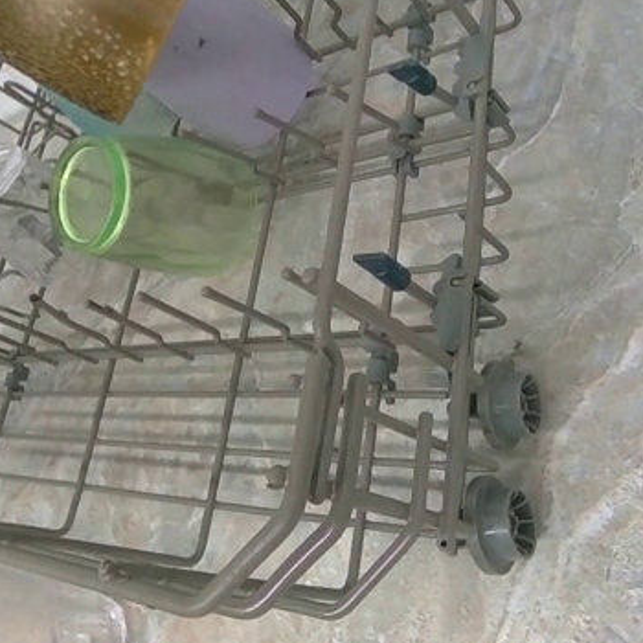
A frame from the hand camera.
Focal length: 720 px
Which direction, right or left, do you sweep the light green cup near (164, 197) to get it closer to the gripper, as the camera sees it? Right.
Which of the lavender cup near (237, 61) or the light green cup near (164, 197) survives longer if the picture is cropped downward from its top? The light green cup.
